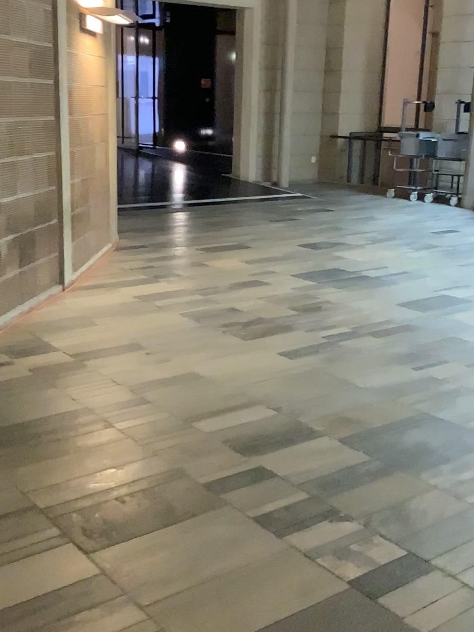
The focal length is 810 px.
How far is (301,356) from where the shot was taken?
482cm

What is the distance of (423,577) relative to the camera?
265cm

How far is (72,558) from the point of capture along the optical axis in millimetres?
2683

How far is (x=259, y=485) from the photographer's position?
10.6ft

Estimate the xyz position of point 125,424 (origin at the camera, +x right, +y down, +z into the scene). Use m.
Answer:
(-0.52, 0.50, 3.77)

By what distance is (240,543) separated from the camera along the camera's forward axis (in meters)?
2.81

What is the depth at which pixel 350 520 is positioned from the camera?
2.99 meters

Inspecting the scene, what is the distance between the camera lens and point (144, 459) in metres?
3.43

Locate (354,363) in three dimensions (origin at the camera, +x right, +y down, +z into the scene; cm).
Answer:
(68, 27, 472)

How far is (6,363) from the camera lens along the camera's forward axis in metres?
4.58

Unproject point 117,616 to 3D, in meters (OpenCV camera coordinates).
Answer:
(-0.35, 0.88, 2.40)

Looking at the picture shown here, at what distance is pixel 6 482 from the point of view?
125 inches
